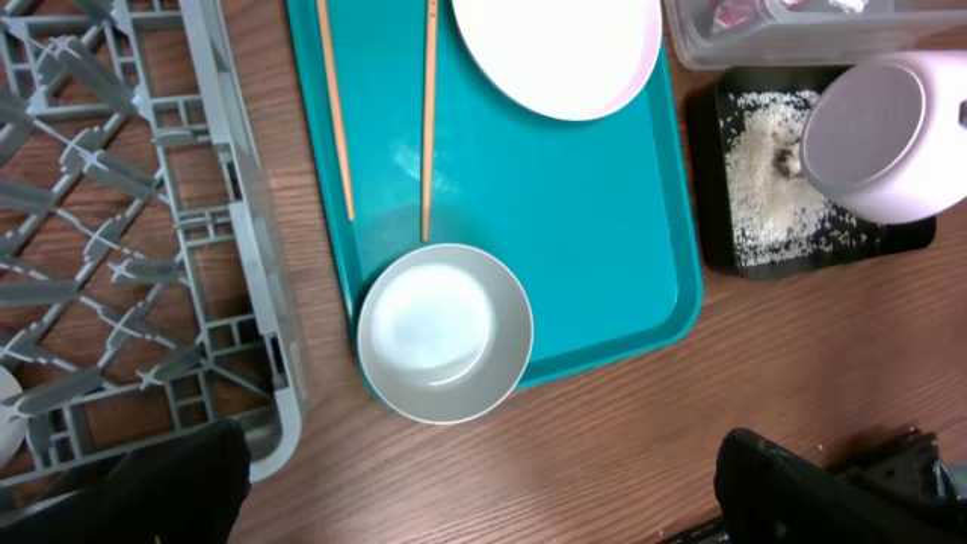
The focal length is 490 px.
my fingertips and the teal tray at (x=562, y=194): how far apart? roughly 33.3 centimeters
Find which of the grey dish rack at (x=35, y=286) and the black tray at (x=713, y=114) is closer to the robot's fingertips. the grey dish rack
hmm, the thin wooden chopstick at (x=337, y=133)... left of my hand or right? left
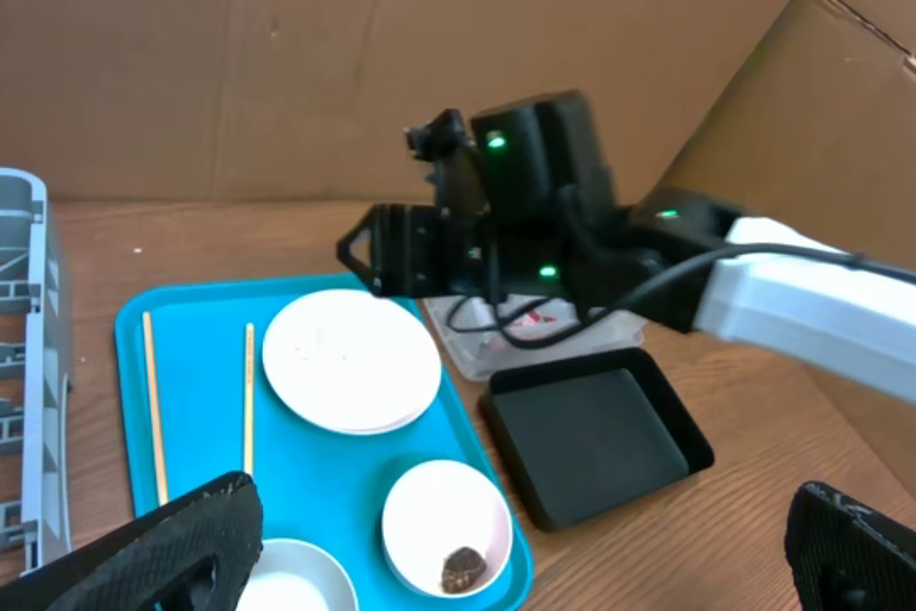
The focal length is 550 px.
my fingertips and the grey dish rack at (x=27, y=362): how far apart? roughly 44.4 centimeters
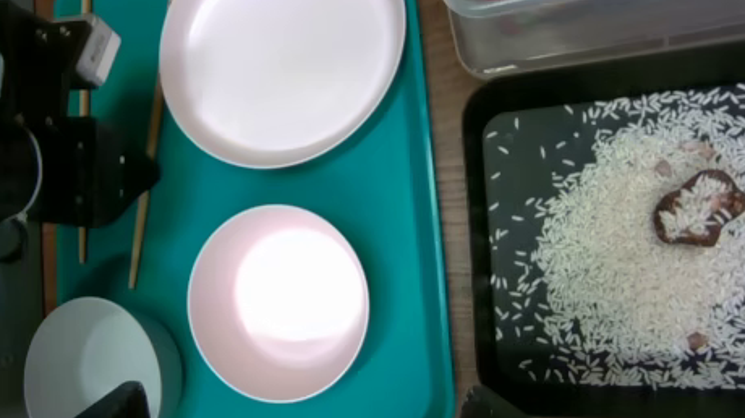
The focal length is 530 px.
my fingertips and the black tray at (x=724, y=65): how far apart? roughly 32.3 centimeters
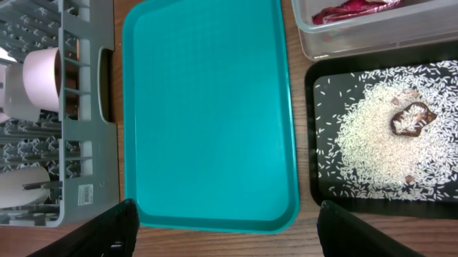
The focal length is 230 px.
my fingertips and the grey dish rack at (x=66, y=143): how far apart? roughly 37.0 centimeters
